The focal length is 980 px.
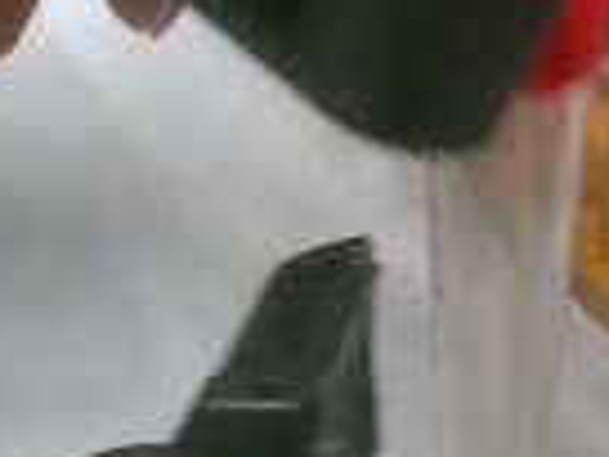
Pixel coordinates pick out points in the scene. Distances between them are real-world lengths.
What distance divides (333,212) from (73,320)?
0.275ft

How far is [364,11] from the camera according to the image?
0.08 meters

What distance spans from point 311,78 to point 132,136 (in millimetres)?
274

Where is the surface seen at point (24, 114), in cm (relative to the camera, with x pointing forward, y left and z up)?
(37.0, 9.7, 4.0)

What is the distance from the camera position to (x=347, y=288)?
93 millimetres

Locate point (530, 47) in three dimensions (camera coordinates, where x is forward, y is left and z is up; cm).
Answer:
(7.6, -1.8, 1.4)

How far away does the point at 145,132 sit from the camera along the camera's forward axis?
35.5 cm

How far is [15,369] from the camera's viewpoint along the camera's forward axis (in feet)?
0.94

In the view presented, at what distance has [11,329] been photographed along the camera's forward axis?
29.8 cm

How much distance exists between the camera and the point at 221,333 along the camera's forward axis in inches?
11.21

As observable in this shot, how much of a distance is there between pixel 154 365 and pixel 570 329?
0.385 ft

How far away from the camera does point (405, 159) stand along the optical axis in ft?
1.07

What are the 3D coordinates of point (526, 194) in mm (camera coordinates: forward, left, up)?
(102, -24, 4)

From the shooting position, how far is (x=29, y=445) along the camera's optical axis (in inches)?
10.54

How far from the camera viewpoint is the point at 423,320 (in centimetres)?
27.8
